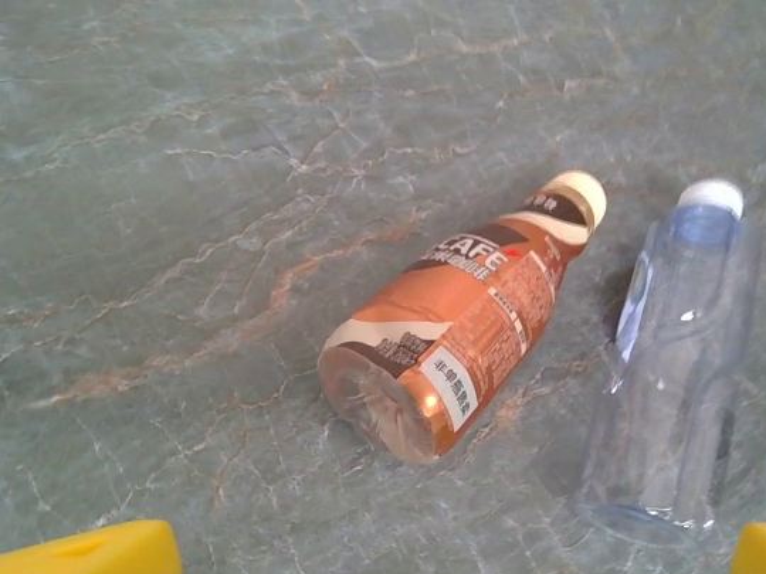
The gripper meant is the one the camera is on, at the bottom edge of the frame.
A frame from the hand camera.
> Looking at the image, is the white cap @ (711,192) situated on the gripper's left or right?
From what I can see, right.
> In the wrist image, what vertical offset does the white cap @ (711,192) have from the end effector's pointing axis? Answer in mm.
Should be 18 millimetres up.
> How far should the end effector advance along its axis to be level with the bottle @ (417,362)? Answer in mm.
90 millimetres in the pointing direction.
> Exercise: find the lateral displacement from the fingertips to the bottle @ (417,362). Answer in mm.
It's 12 millimetres to the left.
